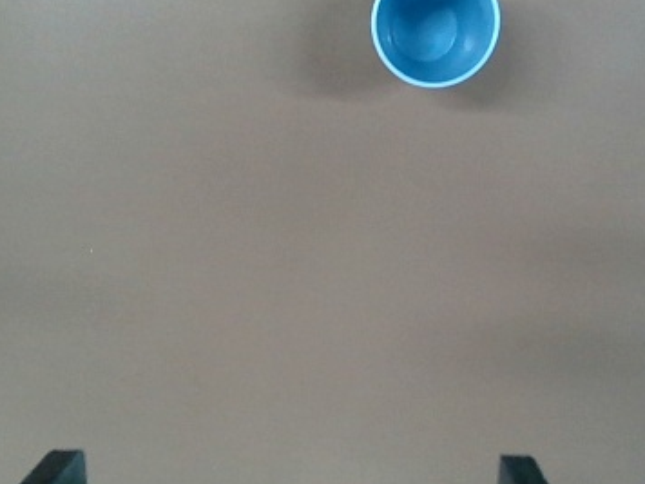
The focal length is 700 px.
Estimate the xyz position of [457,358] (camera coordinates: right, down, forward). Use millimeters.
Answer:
(114, 98, 592)

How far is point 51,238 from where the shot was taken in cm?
59.3

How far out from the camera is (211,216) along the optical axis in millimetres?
576

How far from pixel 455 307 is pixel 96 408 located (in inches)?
12.92

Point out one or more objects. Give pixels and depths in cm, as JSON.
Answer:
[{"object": "upright blue cup", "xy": [435, 22], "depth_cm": 52.2}]

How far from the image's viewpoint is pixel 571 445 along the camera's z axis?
1.985ft

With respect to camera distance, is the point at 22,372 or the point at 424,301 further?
the point at 22,372

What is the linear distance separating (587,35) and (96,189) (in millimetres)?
406

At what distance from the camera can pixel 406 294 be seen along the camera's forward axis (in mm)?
581

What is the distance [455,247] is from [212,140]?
21.3 cm

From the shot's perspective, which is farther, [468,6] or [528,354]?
[528,354]

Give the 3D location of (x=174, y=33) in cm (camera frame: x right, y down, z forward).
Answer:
(-11.4, -16.1, 54.0)

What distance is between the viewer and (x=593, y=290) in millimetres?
567

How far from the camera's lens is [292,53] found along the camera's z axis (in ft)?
1.762

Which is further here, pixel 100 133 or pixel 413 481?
pixel 413 481

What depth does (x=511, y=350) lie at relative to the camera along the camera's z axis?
1.924ft

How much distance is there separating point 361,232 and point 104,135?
22.1 centimetres

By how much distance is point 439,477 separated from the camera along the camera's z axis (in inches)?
24.55
